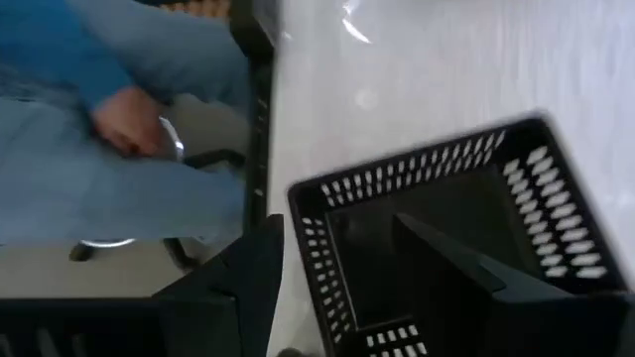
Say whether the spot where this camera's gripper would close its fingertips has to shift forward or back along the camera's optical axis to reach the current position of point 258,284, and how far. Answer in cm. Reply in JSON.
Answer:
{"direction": "back", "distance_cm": 3.8}

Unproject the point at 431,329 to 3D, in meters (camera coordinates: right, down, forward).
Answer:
(0.029, 0.038, 0.082)

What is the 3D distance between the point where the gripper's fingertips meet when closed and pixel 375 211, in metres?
0.14

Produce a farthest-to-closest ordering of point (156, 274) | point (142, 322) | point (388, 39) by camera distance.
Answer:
point (156, 274) → point (388, 39) → point (142, 322)

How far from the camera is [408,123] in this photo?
244 mm

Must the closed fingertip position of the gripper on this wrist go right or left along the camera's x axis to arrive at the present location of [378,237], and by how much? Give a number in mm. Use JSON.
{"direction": "right", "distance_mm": 34}

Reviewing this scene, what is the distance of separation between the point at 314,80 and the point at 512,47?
151mm

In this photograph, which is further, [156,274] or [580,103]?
[156,274]

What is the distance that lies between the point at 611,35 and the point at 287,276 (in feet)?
0.96

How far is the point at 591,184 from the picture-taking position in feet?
0.72

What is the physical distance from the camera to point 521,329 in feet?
0.17

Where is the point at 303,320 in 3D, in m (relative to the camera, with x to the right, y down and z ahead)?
(-0.011, 0.103, 0.237)

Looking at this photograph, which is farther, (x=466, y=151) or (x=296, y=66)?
(x=296, y=66)

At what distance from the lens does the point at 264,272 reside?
0.08 m

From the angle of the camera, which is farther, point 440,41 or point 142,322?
point 440,41

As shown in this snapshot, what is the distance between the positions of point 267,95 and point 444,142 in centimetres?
14.0

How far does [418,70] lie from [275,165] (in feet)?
0.43

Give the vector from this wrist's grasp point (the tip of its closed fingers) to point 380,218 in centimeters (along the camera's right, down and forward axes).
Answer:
(3.6, 1.0, 13.0)

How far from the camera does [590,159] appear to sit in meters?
0.22

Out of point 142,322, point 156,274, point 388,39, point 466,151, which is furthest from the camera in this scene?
point 156,274

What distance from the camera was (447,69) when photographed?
24.4 cm

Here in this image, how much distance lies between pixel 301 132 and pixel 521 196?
0.17m

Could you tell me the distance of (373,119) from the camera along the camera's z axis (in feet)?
0.81

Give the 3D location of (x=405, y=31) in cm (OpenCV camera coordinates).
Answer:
(6.9, -11.7, 25.5)

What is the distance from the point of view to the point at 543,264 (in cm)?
21.6

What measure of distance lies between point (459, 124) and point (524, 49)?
76mm

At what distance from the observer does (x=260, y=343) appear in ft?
0.25
